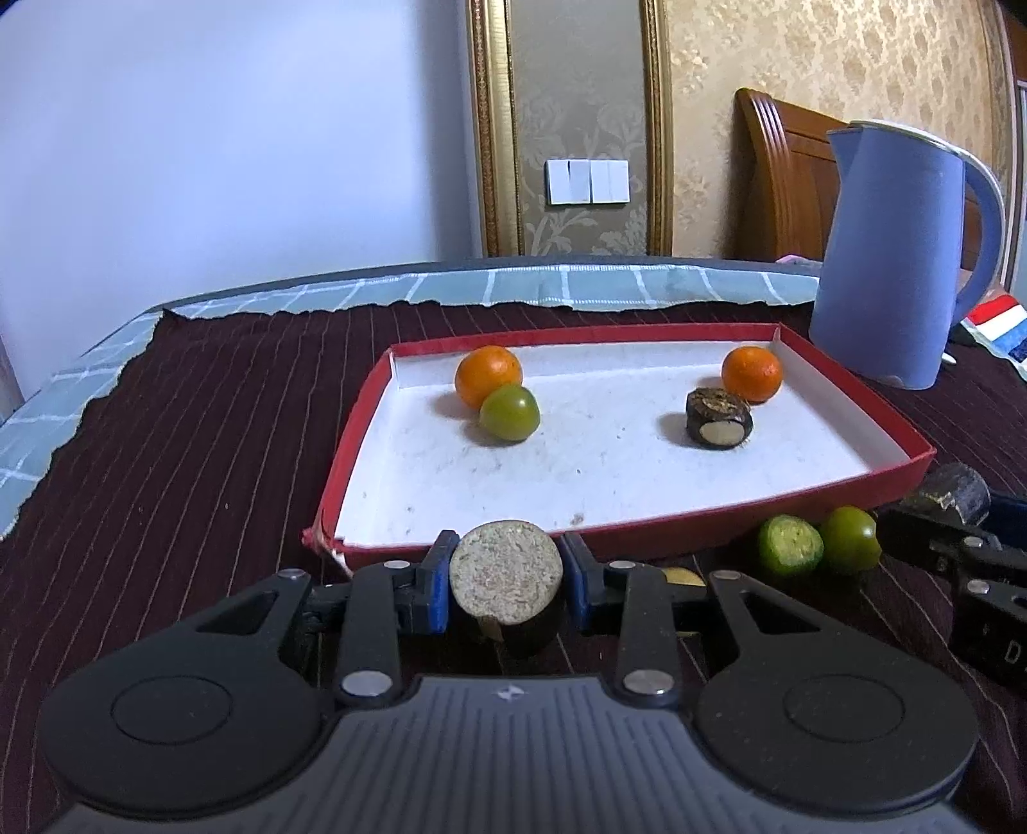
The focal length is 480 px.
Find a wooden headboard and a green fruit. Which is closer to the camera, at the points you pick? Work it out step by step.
Wooden headboard: pixel (789, 201), depth ~ 88.7 cm
Green fruit: pixel (508, 415), depth ~ 26.8 cm
Depths: 26.8 < 88.7
Answer: green fruit
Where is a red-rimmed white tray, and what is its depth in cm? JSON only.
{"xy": [611, 467], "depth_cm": 25.9}
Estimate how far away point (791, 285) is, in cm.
53.9
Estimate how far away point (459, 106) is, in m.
0.788
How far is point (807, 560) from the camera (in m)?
0.167
